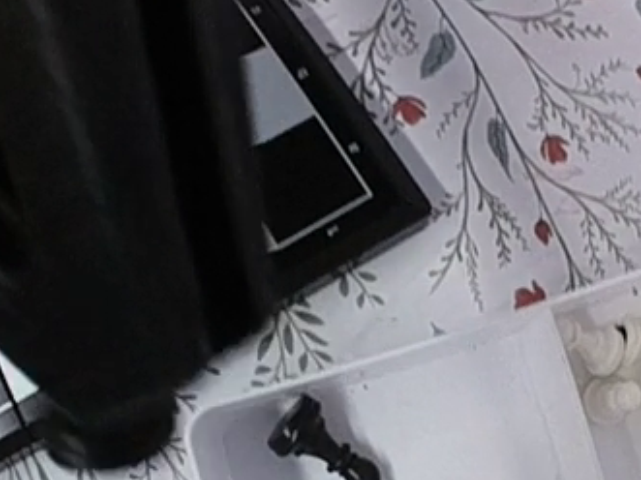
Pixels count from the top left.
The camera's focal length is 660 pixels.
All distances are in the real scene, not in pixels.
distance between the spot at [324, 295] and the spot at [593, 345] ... 9 centimetres
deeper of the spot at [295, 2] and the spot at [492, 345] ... the spot at [295, 2]
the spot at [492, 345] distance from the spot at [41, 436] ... 14 centimetres
